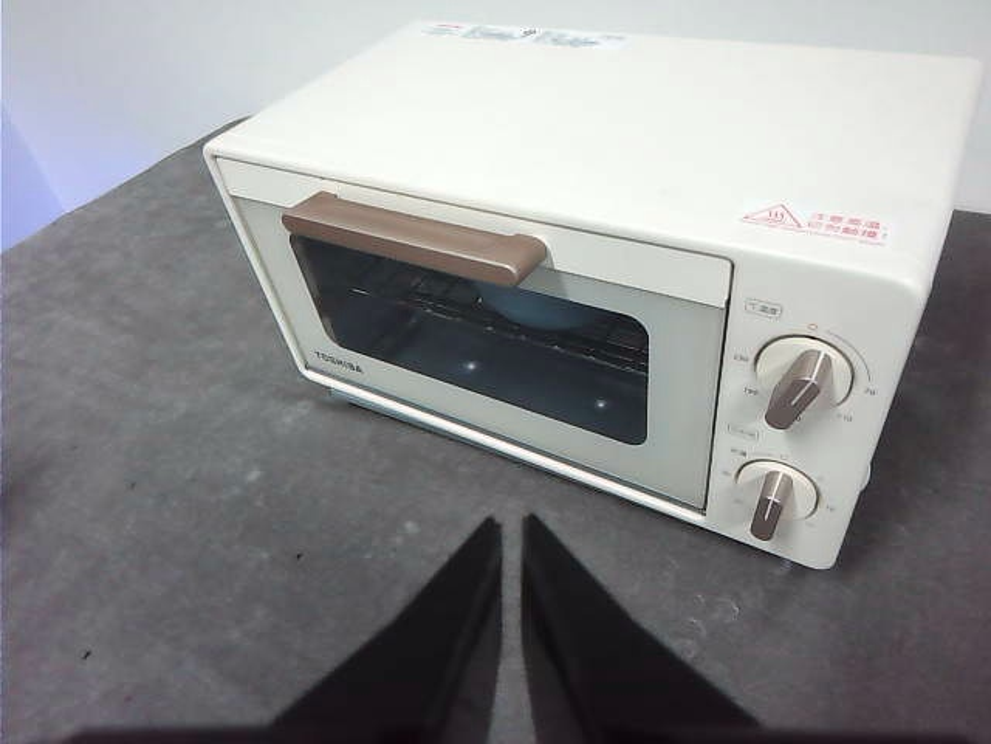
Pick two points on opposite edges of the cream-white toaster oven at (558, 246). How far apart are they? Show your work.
True size ≈ 27.0 cm
Edge pixels: (493, 448), (627, 34)
Size in the image = √((627 − 493)² + (448 − 34)²) = 435 px
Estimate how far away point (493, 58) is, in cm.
43.4
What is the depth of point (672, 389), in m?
0.327
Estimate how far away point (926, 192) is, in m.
0.271
